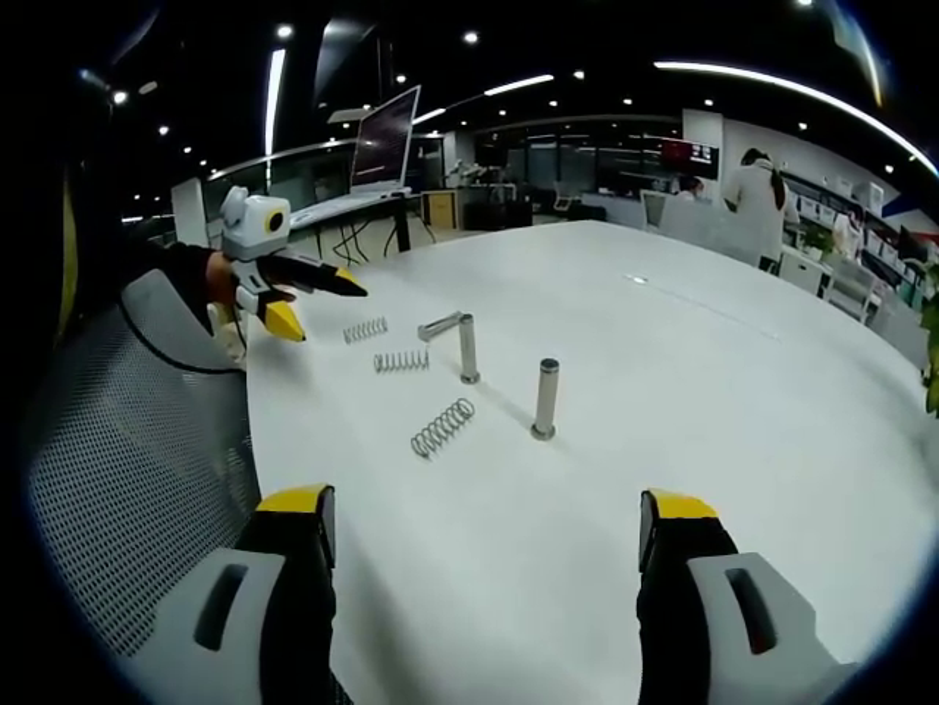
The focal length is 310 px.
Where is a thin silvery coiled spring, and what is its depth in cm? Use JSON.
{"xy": [413, 359], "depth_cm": 30.1}
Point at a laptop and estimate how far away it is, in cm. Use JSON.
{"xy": [383, 146], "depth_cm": 57.6}
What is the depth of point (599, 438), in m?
0.203
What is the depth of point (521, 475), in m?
0.183
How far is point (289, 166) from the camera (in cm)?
397.3
